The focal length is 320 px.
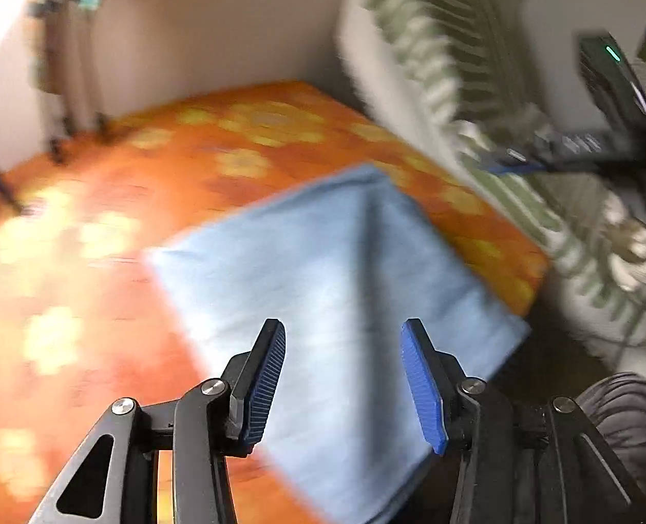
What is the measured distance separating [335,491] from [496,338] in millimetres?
172

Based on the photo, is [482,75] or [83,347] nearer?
[83,347]

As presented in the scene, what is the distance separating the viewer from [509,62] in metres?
0.652

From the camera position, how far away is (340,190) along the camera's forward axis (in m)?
0.287

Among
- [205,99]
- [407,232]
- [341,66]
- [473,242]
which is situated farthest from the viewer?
[341,66]

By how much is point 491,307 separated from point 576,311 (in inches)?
11.64

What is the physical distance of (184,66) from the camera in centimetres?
44.8

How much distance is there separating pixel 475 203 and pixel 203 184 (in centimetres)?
38.0

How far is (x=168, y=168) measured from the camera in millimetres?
362

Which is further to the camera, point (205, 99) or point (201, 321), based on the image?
point (205, 99)

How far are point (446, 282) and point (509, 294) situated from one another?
132 millimetres

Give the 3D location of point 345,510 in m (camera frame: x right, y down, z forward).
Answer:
(0.011, 0.160, 0.156)

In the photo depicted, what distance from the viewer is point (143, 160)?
1.197 ft

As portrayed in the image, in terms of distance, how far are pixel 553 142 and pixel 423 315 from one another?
163 mm

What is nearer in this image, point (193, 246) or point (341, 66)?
point (193, 246)

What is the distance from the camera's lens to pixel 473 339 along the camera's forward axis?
0.754 feet

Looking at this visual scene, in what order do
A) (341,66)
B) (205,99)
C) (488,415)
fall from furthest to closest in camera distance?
(341,66), (205,99), (488,415)

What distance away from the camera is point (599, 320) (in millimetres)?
346

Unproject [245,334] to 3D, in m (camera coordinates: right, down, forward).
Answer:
(-0.053, 0.050, 0.209)

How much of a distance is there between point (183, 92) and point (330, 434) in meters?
0.588

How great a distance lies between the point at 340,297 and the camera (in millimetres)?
235

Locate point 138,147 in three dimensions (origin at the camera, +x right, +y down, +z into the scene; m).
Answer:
(-0.273, -0.162, 0.383)

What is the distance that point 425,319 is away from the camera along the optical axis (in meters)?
0.239
